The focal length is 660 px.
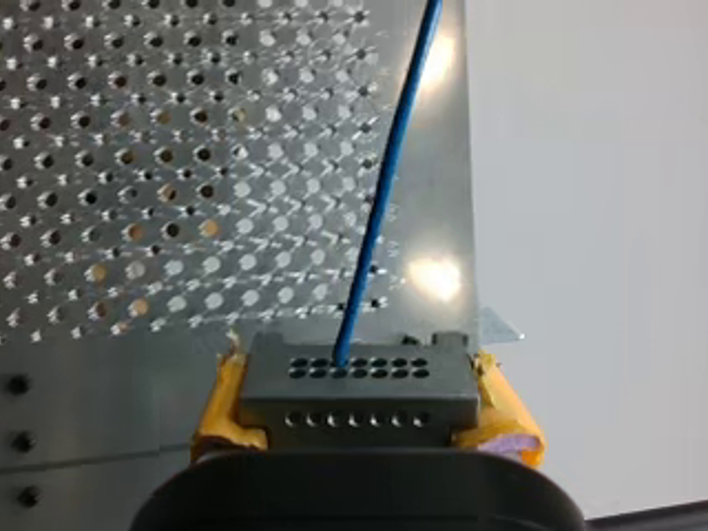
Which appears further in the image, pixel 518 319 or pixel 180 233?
pixel 518 319

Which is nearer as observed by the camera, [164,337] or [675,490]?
[164,337]

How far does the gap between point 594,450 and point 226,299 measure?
26.9 cm

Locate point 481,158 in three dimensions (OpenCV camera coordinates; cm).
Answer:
(8.0, -6.8, 42.3)

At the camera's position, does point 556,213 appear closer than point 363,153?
No

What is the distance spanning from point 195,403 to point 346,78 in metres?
0.199

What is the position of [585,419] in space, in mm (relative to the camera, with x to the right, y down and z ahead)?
(155, 103, 446)

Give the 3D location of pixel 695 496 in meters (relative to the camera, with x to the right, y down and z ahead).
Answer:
(0.240, 0.163, 0.468)

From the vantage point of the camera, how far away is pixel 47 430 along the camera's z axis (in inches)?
13.81

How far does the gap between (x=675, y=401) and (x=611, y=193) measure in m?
0.151

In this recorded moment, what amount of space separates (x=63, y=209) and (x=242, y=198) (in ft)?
0.304

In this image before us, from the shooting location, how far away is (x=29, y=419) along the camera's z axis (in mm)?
349

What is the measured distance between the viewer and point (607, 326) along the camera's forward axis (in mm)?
445

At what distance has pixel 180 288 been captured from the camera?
0.361 m

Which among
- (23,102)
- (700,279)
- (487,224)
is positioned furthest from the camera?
(700,279)

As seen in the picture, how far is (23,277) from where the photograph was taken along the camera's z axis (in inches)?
13.67

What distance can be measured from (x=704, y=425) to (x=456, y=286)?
0.728ft

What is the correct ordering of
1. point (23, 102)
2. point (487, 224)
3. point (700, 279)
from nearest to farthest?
point (23, 102) → point (487, 224) → point (700, 279)

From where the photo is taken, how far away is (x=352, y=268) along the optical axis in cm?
37.7

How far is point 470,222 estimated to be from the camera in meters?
0.390

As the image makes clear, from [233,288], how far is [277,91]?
11.1cm

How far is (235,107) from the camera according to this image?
1.193ft

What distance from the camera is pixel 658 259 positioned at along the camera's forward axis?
0.451 m
